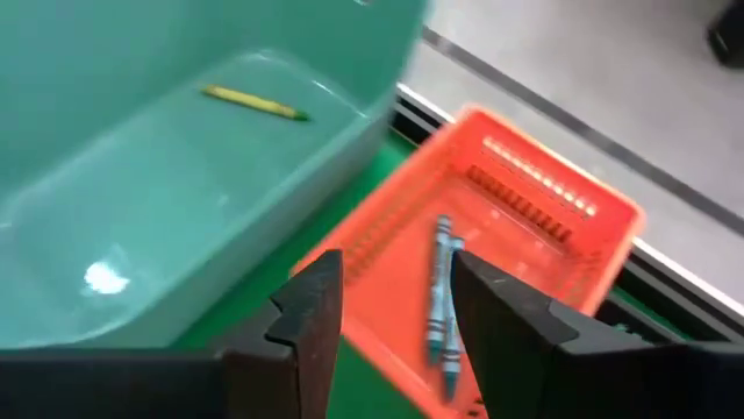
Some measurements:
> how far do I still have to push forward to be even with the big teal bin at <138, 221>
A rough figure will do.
13 cm
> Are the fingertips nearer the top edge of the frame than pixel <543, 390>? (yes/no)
yes
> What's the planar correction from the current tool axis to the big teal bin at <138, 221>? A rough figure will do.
left by 16 cm; down by 4 cm
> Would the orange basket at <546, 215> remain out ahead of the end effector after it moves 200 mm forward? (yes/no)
no
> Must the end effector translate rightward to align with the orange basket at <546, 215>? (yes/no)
yes
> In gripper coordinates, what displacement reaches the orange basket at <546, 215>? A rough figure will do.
right by 10 cm; down by 3 cm; forward by 12 cm
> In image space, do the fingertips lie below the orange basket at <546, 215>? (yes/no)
yes
